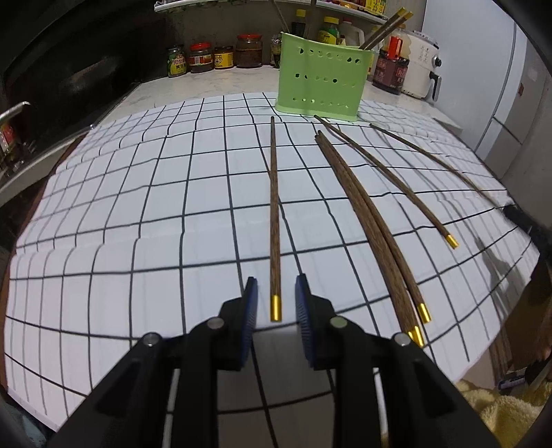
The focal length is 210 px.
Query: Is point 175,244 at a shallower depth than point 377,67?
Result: Yes.
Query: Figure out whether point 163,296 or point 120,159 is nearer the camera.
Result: Point 163,296.
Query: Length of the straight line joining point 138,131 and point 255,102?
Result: 204 mm.
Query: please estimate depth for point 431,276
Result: 140 mm.
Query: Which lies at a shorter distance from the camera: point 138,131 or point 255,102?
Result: Point 138,131.
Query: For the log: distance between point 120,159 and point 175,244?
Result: 174 mm.
